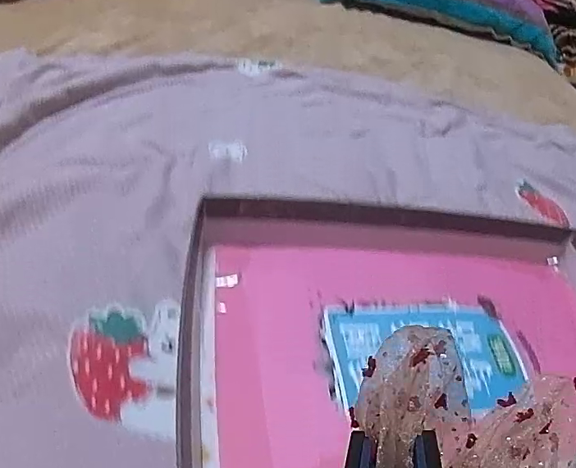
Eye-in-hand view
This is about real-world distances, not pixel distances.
d(pixel <492, 218>, pixel <410, 211>):
2.7 inches.
pixel <10, 34> depth value:
29.7 inches.
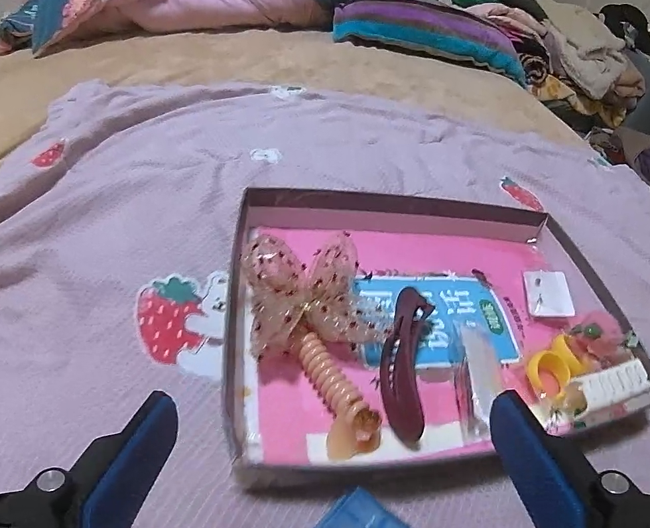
d(pixel <293, 273>, pixel <36, 331>):
7.3 inches.
pixel <291, 343> depth value:
9.3 inches.
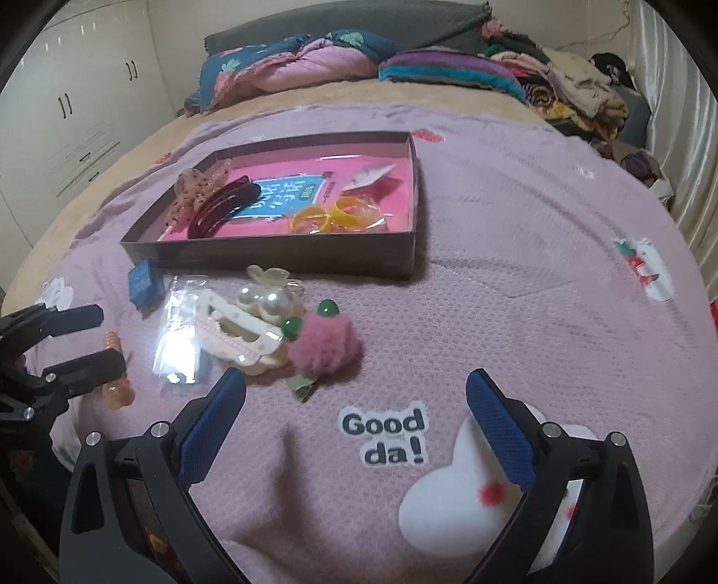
d(pixel <217, 318>, pixel <257, 243>):
2.4 inches.
pixel <257, 243> depth value:
7.3 inches.
